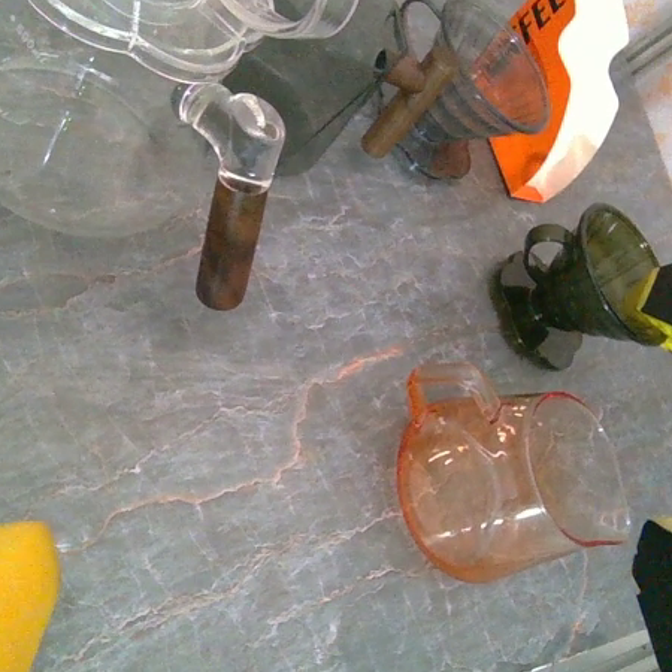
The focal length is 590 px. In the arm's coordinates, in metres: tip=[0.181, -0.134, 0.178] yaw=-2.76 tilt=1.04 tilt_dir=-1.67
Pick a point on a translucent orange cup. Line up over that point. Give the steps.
Translucent orange cup: at (508, 489)
Where the gripper would land: (69, 577)
Offset right in the picture ≈ 0.166 m
Offset up in the picture ≈ 0.038 m
Picture right, in the arm's axes = (cos(yaw), sin(yaw)) = (cos(-2.76), sin(-2.76)) = (-0.928, -0.372)
Picture up, in the arm's axes = (-sin(yaw), cos(yaw)) = (0.372, -0.928)
Move = offset right · picture right + offset up · picture up = 0.166 · (-0.928, -0.372) + 0.038 · (0.372, -0.928) = (-0.140, -0.097) m
New position = tip + move = (0.181, -0.134) + (-0.140, -0.097) = (0.041, -0.231) m
Distance to move = √((-0.140)² + (-0.097)²) = 0.170 m
Already lined up (within 0.02 m)? 0.170 ≥ 0.02, so no
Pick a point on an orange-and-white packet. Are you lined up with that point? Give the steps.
Orange-and-white packet: at (560, 85)
Where the gripper would land: (69, 577)
Offset right in the picture ≈ 0.270 m
Offset up in the picture ≈ 0.343 m
Picture right, in the arm's axes = (cos(yaw), sin(yaw)) = (cos(-2.76), sin(-2.76)) = (-0.928, -0.372)
Picture up, in the arm's axes = (-sin(yaw), cos(yaw)) = (0.372, -0.928)
Move = offset right · picture right + offset up · picture up = 0.270 · (-0.928, -0.372) + 0.343 · (0.372, -0.928) = (-0.123, -0.419) m
New position = tip + move = (0.181, -0.134) + (-0.123, -0.419) = (0.058, -0.553) m
Distance to move = √((-0.123)² + (-0.419)²) = 0.437 m
Lined up (within 0.02 m)? 0.437 ≥ 0.02, so no
